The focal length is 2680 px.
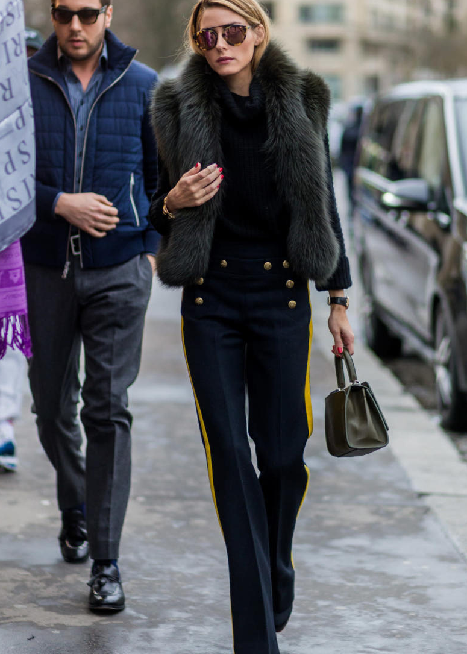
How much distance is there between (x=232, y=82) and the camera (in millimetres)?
7882

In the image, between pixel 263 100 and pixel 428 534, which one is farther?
pixel 428 534

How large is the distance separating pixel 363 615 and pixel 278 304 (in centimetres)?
152

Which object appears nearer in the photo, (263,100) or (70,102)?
(263,100)

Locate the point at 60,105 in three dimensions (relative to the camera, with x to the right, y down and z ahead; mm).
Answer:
(-606, -775, 9366)

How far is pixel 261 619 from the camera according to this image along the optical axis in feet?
24.6

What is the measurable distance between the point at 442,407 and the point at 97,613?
705cm

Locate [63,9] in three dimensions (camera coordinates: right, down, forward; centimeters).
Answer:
(-59, -110, 931)

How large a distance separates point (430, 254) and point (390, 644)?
26.3ft

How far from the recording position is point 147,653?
802 centimetres

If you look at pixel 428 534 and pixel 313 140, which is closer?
pixel 313 140

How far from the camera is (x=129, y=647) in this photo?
812 centimetres

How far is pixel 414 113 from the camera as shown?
18820 mm

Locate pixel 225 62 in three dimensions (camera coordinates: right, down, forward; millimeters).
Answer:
(-23, -760, 7684)

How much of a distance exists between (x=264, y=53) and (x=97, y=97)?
1559 mm

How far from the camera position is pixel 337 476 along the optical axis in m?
12.8

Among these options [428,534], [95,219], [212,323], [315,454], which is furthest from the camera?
[315,454]

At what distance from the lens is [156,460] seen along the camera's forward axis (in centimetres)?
1318

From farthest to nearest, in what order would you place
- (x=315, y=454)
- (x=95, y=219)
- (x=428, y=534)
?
1. (x=315, y=454)
2. (x=428, y=534)
3. (x=95, y=219)

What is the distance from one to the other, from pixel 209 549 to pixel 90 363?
130 centimetres

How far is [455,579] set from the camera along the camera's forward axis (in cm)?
959

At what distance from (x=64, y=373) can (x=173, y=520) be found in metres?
1.69

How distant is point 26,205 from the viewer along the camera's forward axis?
28.9 ft
